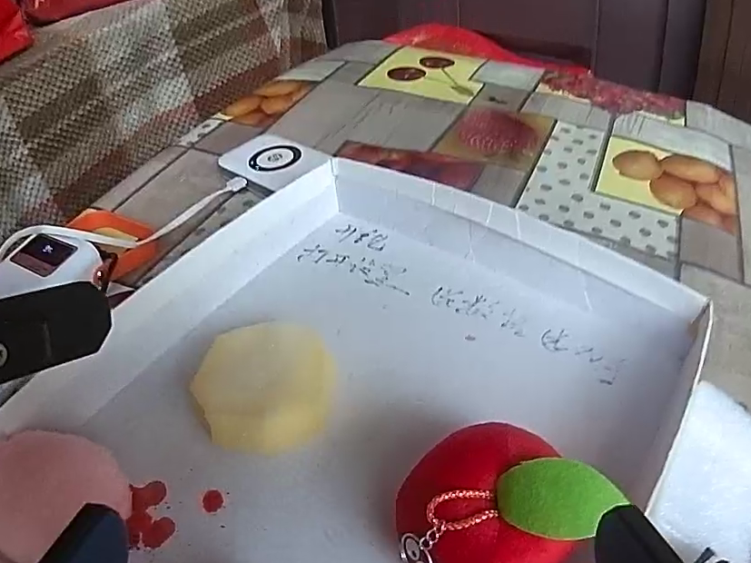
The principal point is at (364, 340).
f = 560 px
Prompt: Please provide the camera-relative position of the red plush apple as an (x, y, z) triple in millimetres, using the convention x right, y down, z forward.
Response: (39, 55, 173)

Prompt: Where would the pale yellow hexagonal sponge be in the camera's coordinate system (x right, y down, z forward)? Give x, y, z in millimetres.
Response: (-42, 18, 247)

